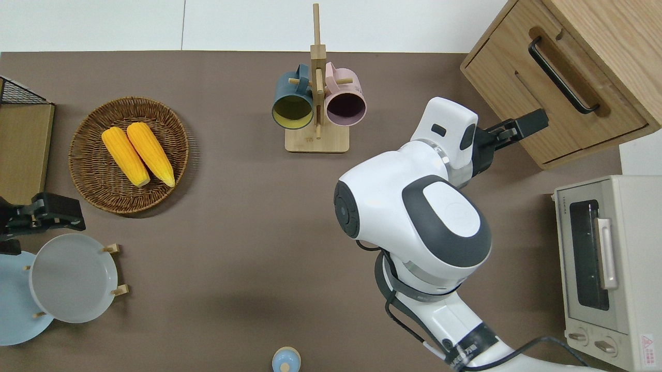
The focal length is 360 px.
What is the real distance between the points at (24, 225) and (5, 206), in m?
0.041
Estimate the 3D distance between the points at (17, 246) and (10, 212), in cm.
13.7
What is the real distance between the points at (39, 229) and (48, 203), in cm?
4.5
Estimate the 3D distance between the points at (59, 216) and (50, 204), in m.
0.022
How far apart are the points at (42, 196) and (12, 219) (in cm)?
3.8
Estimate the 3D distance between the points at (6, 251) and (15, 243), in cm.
2.4
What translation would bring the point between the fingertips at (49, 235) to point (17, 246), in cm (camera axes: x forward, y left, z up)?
-0.9, 3.9, -1.4
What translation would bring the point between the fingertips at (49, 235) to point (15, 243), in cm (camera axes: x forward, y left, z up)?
-0.9, 4.2, -0.9
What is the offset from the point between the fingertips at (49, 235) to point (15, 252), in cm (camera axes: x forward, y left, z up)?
-1.5, 3.6, -2.1
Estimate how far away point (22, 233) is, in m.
0.439
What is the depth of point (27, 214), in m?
0.431
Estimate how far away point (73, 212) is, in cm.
47.3
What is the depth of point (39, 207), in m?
0.427
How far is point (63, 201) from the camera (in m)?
0.457
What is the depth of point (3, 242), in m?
0.490
